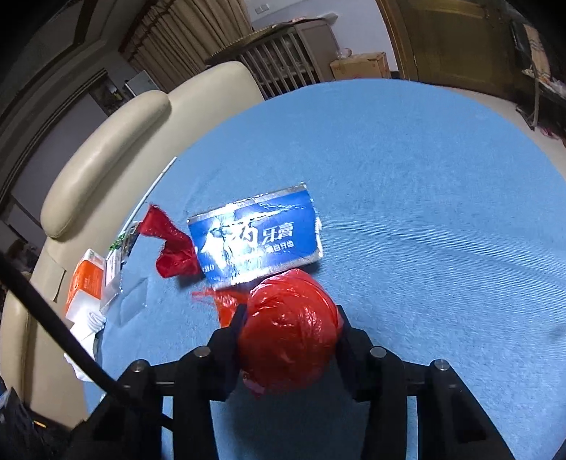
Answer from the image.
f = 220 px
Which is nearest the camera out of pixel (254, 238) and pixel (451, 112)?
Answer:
Pixel (254, 238)
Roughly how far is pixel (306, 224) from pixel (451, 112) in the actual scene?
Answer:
29.7 cm
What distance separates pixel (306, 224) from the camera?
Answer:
14.8 cm
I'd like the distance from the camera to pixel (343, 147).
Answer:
25.3 cm
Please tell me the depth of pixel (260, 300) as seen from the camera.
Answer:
9.5 cm
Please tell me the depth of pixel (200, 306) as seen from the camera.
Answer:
19.7 cm
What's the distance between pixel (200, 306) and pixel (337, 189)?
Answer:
17.7 cm
